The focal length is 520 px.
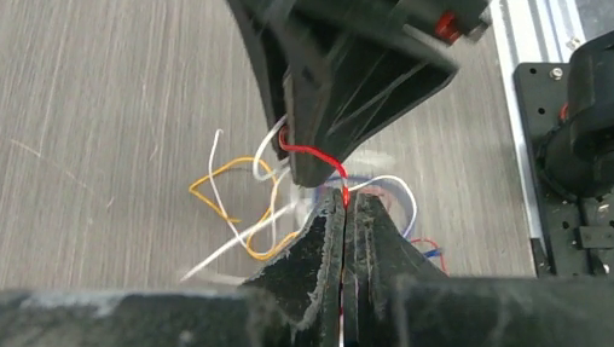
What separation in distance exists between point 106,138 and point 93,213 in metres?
0.060

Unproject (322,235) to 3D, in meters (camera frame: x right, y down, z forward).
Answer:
(0.003, 0.012, 0.106)

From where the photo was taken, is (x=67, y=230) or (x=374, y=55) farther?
(x=67, y=230)

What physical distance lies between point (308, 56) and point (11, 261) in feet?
1.092

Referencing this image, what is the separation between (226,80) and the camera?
446 millimetres

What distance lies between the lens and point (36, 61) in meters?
0.449

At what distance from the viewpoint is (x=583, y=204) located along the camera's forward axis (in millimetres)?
395

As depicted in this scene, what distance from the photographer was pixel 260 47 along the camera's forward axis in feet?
0.597

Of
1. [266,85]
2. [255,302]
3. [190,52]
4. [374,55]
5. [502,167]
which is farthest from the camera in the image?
[190,52]

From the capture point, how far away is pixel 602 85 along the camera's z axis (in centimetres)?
30.1

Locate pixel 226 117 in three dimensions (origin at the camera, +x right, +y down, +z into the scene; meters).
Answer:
(-0.064, -0.046, 0.434)

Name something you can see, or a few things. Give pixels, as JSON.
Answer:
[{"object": "red wire", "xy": [310, 150]}]

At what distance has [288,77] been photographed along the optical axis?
0.587 ft

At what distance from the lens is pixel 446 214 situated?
1.333 feet

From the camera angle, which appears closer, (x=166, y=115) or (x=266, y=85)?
(x=266, y=85)

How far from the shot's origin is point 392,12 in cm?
14.0

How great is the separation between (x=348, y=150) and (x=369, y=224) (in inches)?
3.94

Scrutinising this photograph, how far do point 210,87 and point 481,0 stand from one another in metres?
0.314
